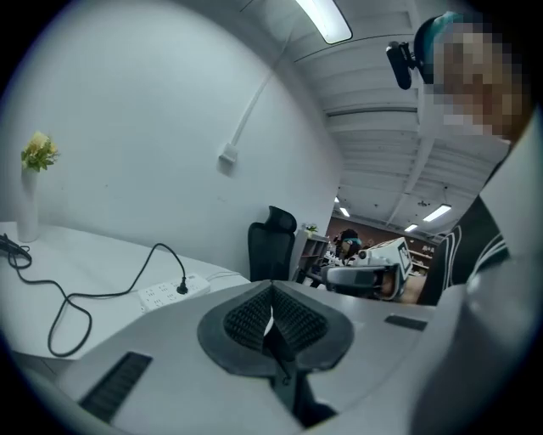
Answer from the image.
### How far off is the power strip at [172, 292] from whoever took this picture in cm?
27.8

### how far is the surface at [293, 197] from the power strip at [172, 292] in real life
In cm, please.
114.5

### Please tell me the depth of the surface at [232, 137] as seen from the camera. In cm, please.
68.2

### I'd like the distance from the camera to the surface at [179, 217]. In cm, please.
58.0

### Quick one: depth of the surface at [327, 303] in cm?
6.6

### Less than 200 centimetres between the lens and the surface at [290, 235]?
yes

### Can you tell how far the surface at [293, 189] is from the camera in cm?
121.7

